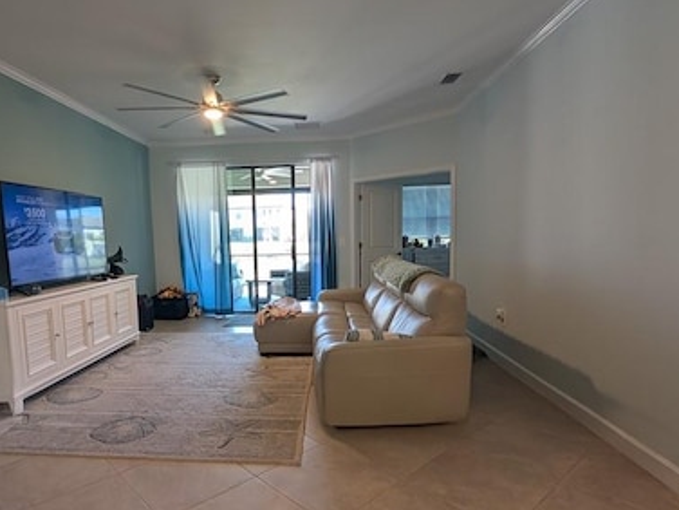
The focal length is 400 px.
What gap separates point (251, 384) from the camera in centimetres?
311

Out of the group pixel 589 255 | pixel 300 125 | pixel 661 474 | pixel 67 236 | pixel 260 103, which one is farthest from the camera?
pixel 300 125

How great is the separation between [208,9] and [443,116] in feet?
10.3

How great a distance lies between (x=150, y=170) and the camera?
18.6 ft

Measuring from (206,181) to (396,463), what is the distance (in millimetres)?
4766

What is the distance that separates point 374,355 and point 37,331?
2434 mm

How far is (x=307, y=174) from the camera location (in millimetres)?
5908

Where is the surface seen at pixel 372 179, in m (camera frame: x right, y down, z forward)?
(0.39, -1.00, 5.61)

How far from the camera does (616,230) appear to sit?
7.87 ft

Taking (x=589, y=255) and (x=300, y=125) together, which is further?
(x=300, y=125)

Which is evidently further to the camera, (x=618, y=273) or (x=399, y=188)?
(x=399, y=188)

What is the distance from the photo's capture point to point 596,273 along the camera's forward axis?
2.55 m

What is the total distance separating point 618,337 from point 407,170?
3.27 m

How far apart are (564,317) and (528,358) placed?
61 cm

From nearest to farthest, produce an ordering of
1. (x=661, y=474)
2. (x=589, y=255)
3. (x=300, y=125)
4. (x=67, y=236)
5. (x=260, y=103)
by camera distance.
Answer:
(x=661, y=474), (x=589, y=255), (x=67, y=236), (x=260, y=103), (x=300, y=125)

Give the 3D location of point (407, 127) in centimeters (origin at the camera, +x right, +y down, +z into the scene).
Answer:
(77, -156, 523)

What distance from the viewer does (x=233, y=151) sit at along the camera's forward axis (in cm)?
577

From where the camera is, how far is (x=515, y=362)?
3511mm

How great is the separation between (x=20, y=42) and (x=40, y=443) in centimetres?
269

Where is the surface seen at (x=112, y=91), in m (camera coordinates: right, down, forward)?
(-2.17, -1.54, 3.61)

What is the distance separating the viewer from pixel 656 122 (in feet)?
7.02

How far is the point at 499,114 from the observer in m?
3.80

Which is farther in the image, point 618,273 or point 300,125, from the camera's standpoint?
point 300,125
